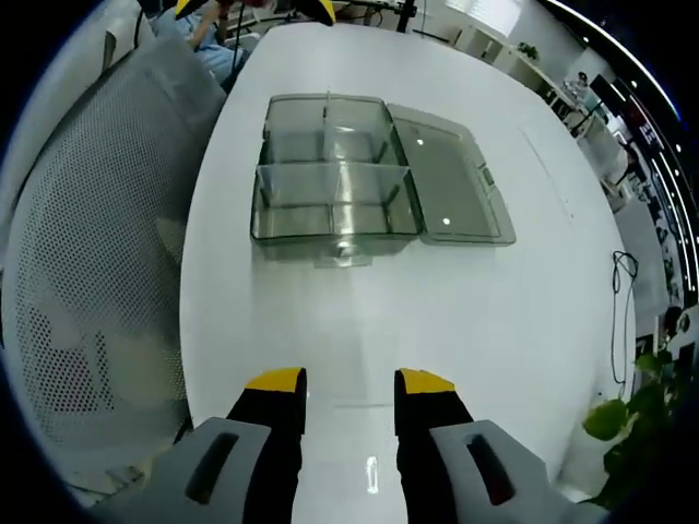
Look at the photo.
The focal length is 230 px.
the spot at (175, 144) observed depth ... 18.6cm.
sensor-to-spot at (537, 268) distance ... 22.5cm.
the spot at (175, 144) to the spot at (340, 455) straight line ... 36.0cm.
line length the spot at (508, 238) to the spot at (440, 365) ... 13.6cm.
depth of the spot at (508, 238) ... 18.6cm.
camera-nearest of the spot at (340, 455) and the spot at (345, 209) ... The spot at (340, 455).
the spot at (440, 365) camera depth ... 17.4cm.
